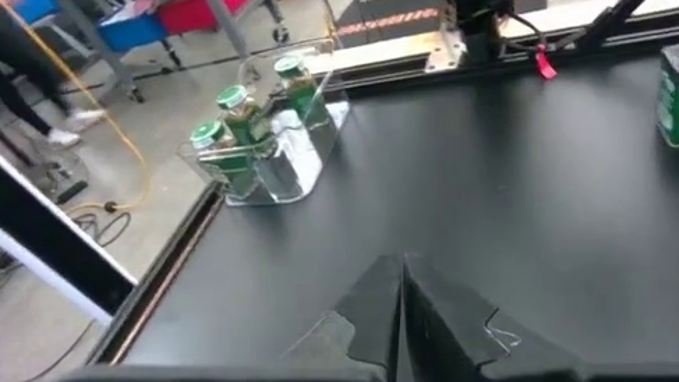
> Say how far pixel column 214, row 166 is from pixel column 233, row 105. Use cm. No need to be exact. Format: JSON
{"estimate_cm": 10}
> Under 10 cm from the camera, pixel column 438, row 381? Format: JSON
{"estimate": true}
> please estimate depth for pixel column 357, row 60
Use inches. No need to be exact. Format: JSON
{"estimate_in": 32}
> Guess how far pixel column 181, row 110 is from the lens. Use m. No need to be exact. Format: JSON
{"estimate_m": 3.30}
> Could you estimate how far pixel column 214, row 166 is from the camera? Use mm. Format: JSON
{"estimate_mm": 591}
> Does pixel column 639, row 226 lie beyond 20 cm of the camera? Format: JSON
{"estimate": true}
